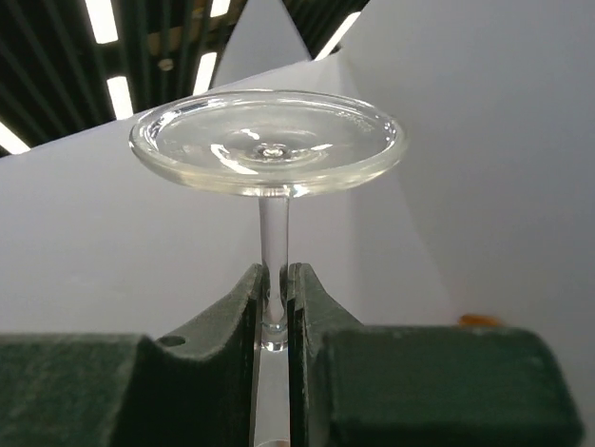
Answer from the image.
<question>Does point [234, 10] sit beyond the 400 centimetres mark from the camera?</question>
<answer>nope</answer>
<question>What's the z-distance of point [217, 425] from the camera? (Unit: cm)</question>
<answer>Point [217, 425] sits about 6.0 centimetres away.</answer>
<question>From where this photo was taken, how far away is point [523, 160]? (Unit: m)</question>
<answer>I'd say 0.573 metres.</answer>
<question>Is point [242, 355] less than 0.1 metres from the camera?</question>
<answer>yep</answer>
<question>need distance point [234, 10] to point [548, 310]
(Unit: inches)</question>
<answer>About 109.9 inches, straight-line.</answer>
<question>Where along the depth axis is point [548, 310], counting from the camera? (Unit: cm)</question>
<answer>Somewhere near 64.1 centimetres.</answer>
